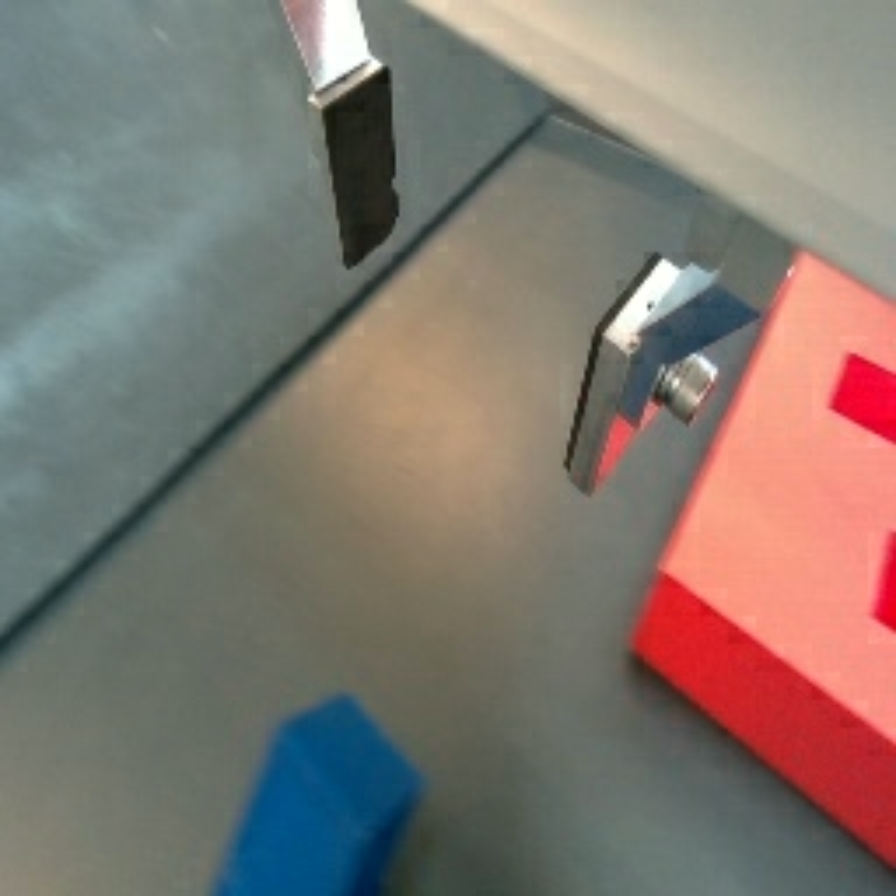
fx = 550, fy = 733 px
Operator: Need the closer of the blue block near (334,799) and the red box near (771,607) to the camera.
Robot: the blue block
